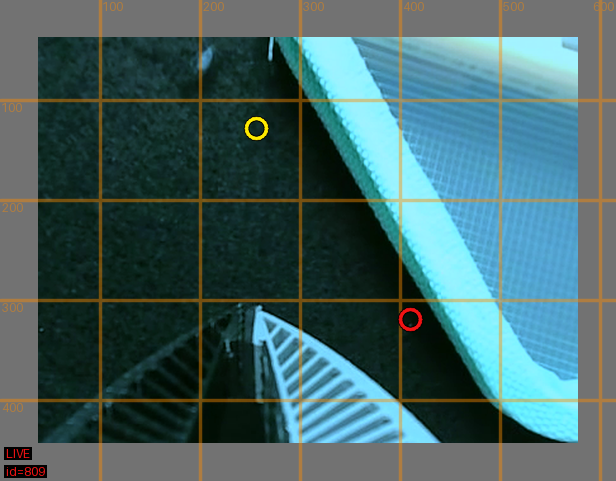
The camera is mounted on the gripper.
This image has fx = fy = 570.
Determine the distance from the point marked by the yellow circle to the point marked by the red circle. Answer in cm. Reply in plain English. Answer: distance from the point marked by the yellow circle to the point marked by the red circle is roughly 6.6 cm
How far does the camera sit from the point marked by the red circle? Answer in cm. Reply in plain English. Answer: The camera sees the point marked by the red circle at a depth of 15.0 cm.
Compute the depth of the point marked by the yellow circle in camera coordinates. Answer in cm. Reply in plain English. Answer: The camera sees the point marked by the yellow circle at a depth of 15.8 cm.
